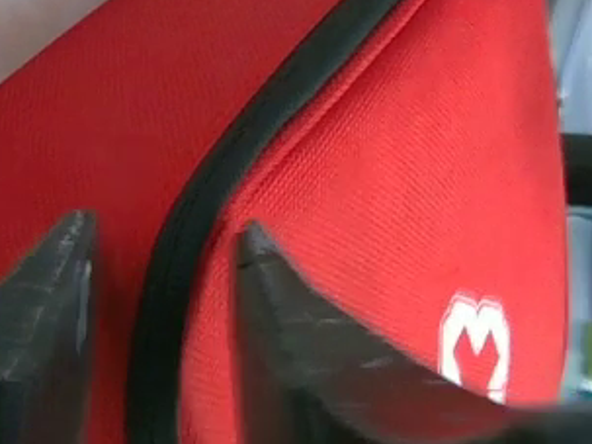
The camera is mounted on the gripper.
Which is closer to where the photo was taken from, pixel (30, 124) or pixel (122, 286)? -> pixel (122, 286)
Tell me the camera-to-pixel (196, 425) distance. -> 14.5 cm
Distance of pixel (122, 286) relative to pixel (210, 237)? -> 1.8 cm
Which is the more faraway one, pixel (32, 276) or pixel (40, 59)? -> pixel (40, 59)
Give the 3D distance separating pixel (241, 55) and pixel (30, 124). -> 5.2 cm
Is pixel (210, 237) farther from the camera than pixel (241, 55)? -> no
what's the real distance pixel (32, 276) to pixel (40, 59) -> 12.9 cm
